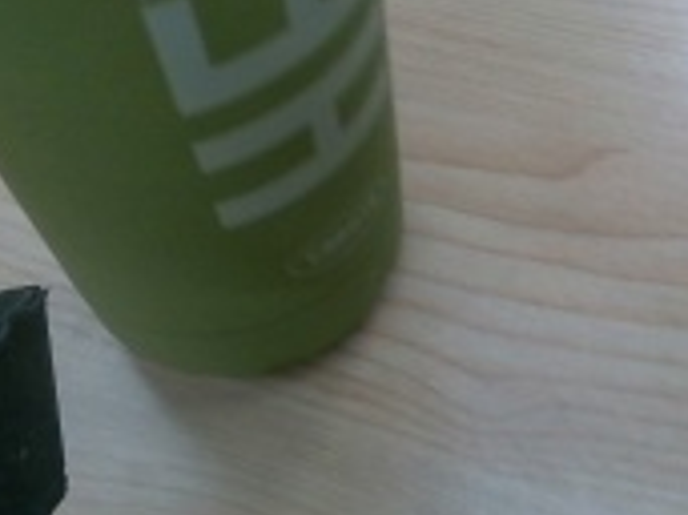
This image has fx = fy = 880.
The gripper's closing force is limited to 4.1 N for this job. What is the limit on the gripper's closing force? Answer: The closing force is limited to 4.1 N.
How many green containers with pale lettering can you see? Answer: There is one.
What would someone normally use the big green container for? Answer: It is normally used for holding a drink.
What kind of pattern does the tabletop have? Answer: Pale wood grain
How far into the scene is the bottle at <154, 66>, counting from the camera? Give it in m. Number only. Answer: 0.11
